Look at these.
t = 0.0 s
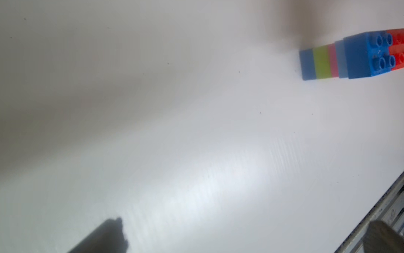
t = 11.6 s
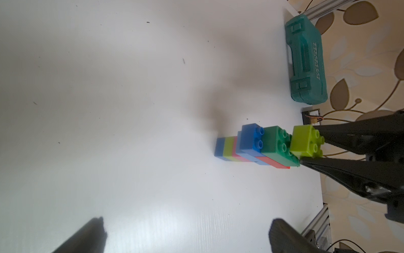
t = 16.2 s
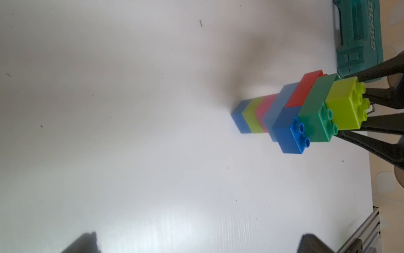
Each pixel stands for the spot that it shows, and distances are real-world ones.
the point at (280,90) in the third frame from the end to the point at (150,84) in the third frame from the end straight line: 5 inches
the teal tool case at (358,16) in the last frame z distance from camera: 20 inches
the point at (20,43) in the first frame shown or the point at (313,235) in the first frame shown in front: The point at (20,43) in the first frame shown
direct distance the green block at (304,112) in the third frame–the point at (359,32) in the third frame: 17 inches
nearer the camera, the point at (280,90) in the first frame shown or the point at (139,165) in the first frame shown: The point at (139,165) in the first frame shown
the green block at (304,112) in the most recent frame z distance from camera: 8 inches
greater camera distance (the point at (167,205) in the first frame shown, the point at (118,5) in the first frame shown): The point at (167,205) in the first frame shown
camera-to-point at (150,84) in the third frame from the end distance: 8 inches
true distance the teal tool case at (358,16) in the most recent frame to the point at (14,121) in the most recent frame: 26 inches
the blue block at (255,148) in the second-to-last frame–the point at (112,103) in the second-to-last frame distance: 7 inches
